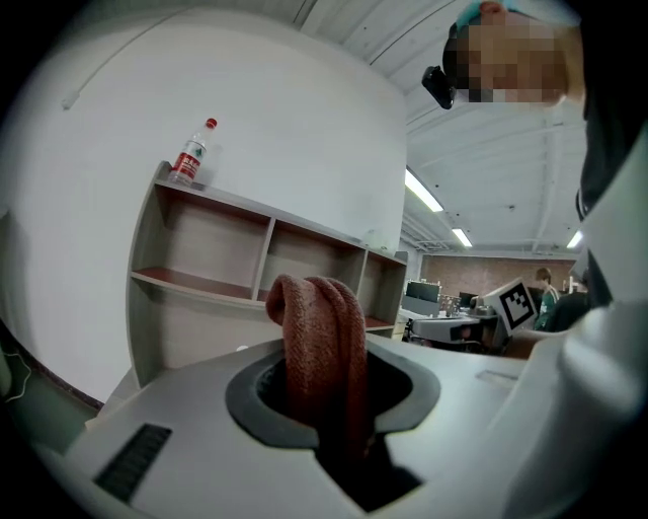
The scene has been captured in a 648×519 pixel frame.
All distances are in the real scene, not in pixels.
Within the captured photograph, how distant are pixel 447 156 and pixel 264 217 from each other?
248.2cm

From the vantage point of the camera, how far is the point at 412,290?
2559mm

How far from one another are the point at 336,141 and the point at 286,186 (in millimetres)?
339

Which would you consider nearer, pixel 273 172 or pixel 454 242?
pixel 273 172

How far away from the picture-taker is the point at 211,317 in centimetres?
39.0

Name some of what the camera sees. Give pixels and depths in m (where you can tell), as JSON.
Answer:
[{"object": "cloth", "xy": [321, 351], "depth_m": 0.083}, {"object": "shelf", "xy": [253, 263]}]

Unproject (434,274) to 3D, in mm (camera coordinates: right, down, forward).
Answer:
(3337, 495, 4124)

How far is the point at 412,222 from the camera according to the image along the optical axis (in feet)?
11.249

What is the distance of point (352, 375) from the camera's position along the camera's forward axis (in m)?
0.076

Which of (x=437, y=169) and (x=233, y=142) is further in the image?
(x=437, y=169)

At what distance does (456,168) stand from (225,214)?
278.5 centimetres

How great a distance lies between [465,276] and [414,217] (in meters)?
2.326

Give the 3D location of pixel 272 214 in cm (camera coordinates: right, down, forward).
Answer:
(-13.1, -10.8, 35.6)

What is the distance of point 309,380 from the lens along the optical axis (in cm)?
7.3

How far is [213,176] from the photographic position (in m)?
0.379

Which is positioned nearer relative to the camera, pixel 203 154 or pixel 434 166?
pixel 203 154

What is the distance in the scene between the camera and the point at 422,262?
448.4 cm

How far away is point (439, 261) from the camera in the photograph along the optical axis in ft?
13.488
